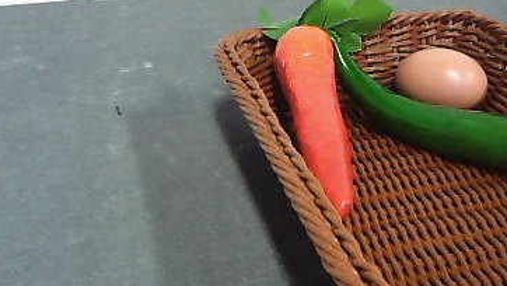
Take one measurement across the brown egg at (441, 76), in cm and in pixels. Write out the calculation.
Real size: about 5.9 cm
Opposite edges: (398, 69), (487, 84)
Size in the image = sqrt((487 - 398)^2 + (84 - 69)^2) = 90 px
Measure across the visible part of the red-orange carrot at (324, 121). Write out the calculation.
Real size: about 2.9 cm
Opposite edges: (292, 127), (342, 118)
Size in the image = sqrt((342 - 292)^2 + (127 - 118)^2) = 51 px
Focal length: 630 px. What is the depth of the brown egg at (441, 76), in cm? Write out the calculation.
Distance = focal length * real size / size in the image = 630 * 5.9 / 90 = 41.3 cm
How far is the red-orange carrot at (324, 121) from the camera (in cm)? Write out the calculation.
Distance = focal length * real size / size in the image = 630 * 2.9 / 51 = 35.8 cm
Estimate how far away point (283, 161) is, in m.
0.293
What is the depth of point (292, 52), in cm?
39.7
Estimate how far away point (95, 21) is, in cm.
66.8
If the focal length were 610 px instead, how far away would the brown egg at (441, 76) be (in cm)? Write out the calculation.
Distance = focal length * real size / size in the image = 610 * 5.9 / 90 = 40.0 cm
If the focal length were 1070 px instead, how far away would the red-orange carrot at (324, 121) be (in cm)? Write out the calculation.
Distance = focal length * real size / size in the image = 1070 * 2.9 / 51 = 60.8 cm
